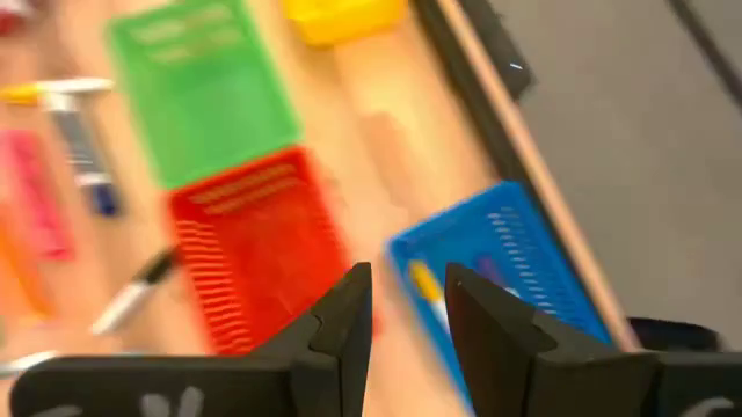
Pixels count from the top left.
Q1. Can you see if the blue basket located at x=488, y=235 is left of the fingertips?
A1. no

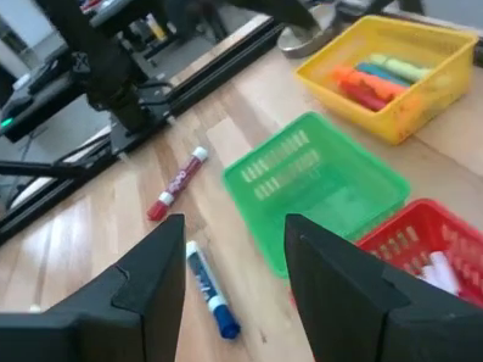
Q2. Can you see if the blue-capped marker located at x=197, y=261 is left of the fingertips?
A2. yes

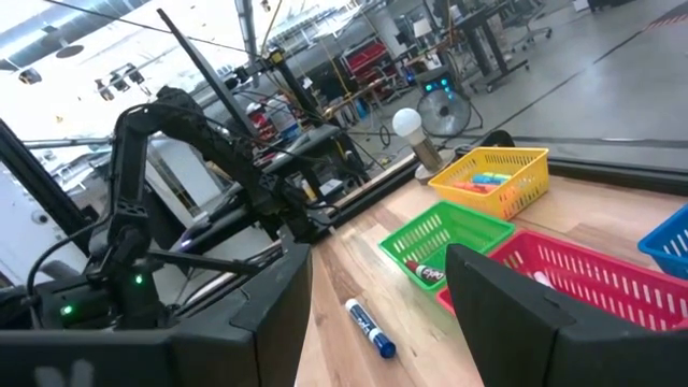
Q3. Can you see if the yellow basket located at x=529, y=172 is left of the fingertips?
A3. no

